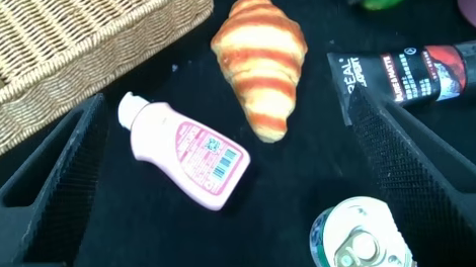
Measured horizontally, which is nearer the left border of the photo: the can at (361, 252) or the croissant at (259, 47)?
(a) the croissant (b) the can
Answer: a
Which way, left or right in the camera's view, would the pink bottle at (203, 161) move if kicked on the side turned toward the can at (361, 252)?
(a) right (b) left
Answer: b
